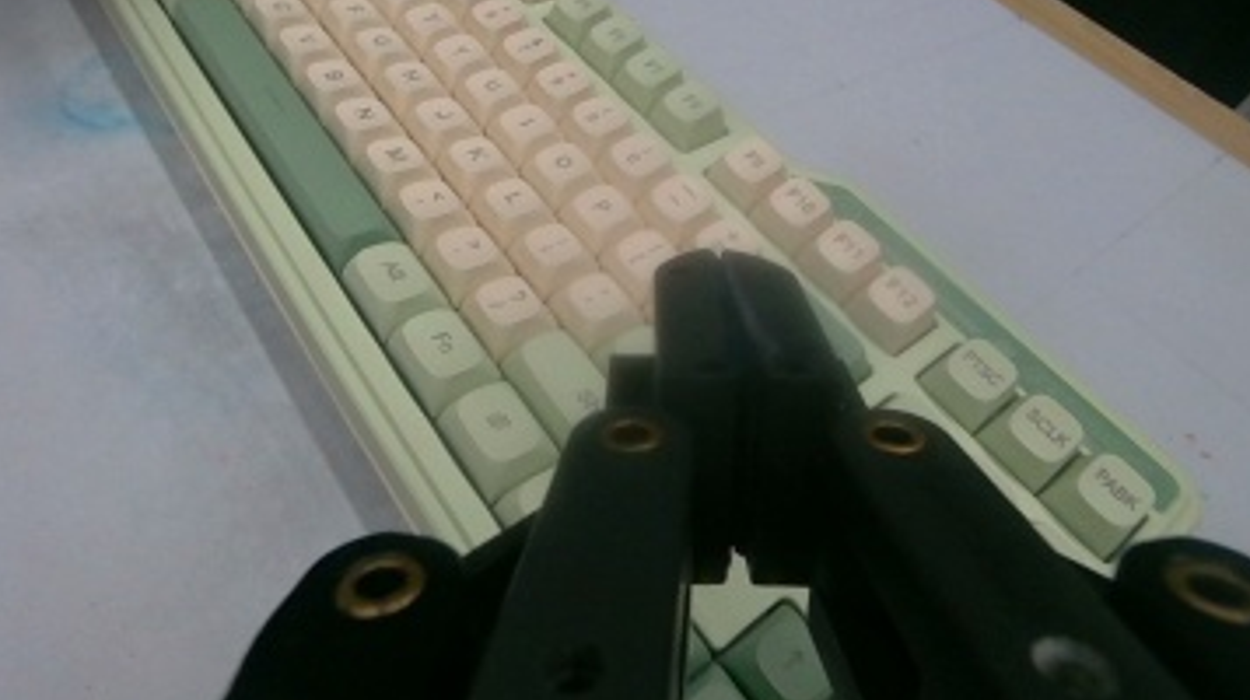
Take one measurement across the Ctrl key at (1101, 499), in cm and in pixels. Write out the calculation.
Real size ≈ 2.0 cm
Endpoints: (1070, 531), (1132, 469)
Size in pixels = √((1132 - 1070)² + (531 - 469)²) = 88 px
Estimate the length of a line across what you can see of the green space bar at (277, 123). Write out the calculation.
Real size ≈ 1.6 cm
Endpoints: (251, 141), (303, 106)
Size in pixels = √((303 - 251)² + (141 - 106)²) = 63 px
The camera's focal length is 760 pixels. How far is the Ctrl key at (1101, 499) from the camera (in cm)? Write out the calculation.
Distance from the camera = focal length · real size / size in pixels = 760 · 2.0 / 88 = 17.3 cm
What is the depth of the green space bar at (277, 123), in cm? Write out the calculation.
Distance from the camera = focal length · real size / size in pixels = 760 · 1.6 / 63 = 19.3 cm
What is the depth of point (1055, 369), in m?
0.198
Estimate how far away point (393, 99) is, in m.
0.219
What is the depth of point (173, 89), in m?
0.215
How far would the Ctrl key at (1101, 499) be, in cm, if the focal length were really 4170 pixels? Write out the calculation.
Distance from the camera = focal length · real size / size in pixels = 4170 · 2.0 / 88 = 94.8 cm
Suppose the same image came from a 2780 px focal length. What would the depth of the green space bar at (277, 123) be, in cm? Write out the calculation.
Distance from the camera = focal length · real size / size in pixels = 2780 · 1.6 / 63 = 70.6 cm
